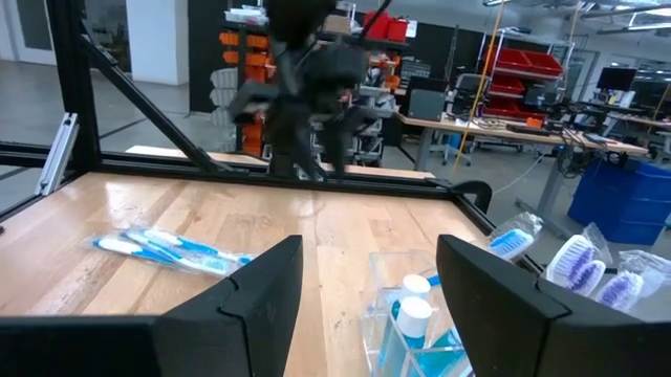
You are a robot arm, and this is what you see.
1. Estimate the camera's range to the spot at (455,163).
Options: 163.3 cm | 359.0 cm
359.0 cm
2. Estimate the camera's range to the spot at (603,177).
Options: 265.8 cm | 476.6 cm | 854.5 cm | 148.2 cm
265.8 cm
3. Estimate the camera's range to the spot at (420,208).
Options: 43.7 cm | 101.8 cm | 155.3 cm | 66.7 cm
66.7 cm
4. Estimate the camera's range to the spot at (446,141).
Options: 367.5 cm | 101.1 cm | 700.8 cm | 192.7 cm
367.5 cm
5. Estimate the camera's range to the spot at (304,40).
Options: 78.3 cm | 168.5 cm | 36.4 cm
36.4 cm
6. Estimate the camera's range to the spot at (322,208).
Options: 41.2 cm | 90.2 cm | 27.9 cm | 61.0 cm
61.0 cm
